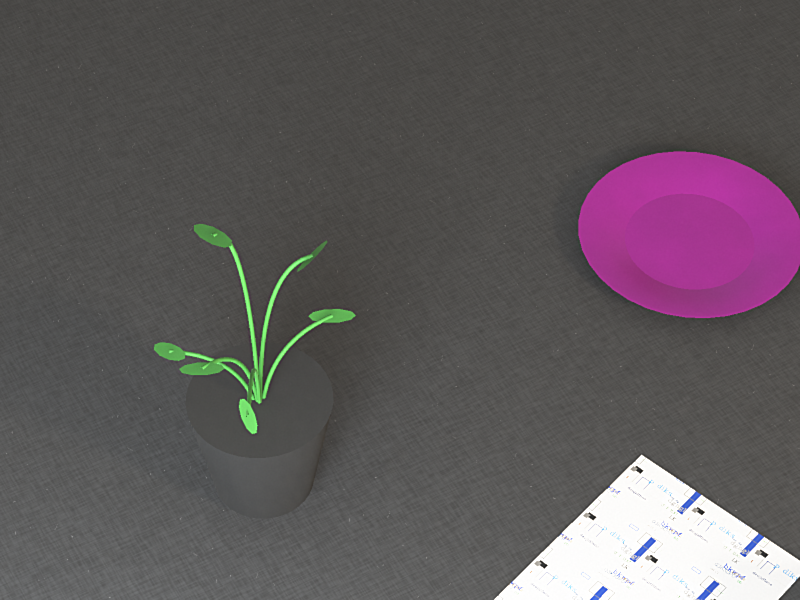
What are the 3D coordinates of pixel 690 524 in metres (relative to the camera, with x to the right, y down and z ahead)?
(0.295, 0.228, 2.356)

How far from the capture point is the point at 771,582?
231.1 centimetres

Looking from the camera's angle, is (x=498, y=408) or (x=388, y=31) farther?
(x=388, y=31)

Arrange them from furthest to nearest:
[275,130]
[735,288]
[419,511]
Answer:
[275,130] → [735,288] → [419,511]

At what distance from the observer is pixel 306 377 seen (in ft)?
7.573

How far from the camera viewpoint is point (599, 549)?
233.5 centimetres

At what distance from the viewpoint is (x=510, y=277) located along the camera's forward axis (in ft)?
8.440

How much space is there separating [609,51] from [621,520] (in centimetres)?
69.6

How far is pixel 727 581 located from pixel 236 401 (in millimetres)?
521

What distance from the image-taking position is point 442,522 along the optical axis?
2.355m

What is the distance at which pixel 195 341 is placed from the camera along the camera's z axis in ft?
8.230

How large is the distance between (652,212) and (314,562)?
0.606 meters

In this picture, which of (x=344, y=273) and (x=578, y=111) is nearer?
(x=344, y=273)

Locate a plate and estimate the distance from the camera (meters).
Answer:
(690, 234), 2.612 meters

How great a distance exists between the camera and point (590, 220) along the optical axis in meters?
2.608

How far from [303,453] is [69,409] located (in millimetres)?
312

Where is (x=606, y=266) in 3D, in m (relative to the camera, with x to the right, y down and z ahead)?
(0.229, -0.037, 2.565)

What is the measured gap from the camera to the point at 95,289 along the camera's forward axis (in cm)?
255.6
